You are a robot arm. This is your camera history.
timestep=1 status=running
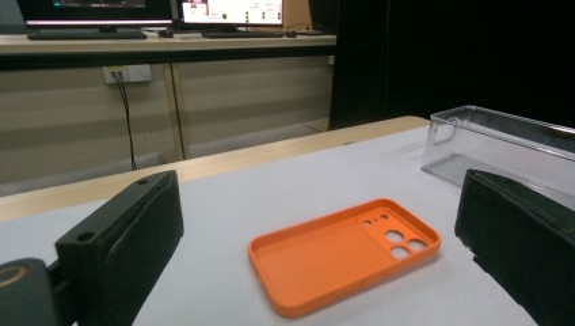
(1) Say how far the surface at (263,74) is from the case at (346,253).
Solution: Roughly 145.9 cm
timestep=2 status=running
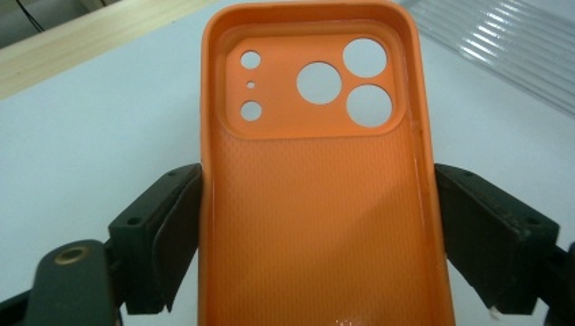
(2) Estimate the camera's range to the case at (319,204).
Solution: Roughly 9.2 cm
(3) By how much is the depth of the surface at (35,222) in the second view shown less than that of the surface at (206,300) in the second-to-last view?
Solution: 4.2 cm
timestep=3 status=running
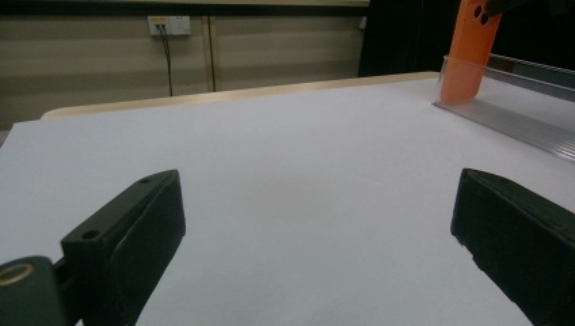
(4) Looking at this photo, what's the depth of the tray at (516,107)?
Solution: Roughly 36.3 cm
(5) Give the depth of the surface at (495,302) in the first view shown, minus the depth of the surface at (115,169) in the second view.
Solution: 3.0 cm
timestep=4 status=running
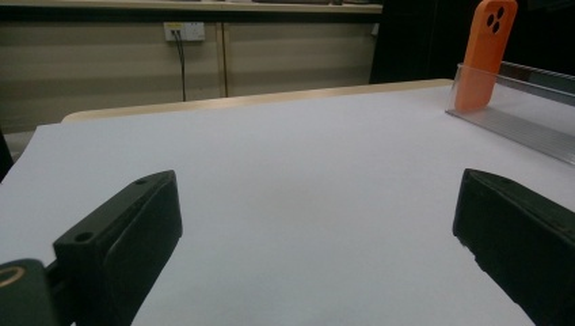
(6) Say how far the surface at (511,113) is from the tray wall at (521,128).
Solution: Roughly 2.2 cm
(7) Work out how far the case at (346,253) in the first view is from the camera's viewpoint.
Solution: Roughly 24.5 cm
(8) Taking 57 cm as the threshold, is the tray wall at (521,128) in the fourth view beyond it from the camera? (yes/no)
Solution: No
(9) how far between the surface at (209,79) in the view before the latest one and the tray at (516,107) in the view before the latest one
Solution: Roughly 138.5 cm
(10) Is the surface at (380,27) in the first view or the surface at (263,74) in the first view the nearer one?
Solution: The surface at (380,27) in the first view
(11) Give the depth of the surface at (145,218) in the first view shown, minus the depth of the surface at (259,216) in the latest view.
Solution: -16.6 cm
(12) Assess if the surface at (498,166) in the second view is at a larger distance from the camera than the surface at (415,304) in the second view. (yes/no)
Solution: Yes
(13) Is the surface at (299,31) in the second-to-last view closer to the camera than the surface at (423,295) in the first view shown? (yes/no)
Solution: No
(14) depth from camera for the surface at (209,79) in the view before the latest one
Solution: Roughly 151.0 cm
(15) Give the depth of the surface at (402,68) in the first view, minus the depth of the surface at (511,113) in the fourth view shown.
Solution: 90.1 cm
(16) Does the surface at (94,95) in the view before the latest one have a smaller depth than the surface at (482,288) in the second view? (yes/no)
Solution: No
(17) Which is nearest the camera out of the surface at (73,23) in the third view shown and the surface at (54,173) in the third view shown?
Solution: The surface at (54,173) in the third view shown
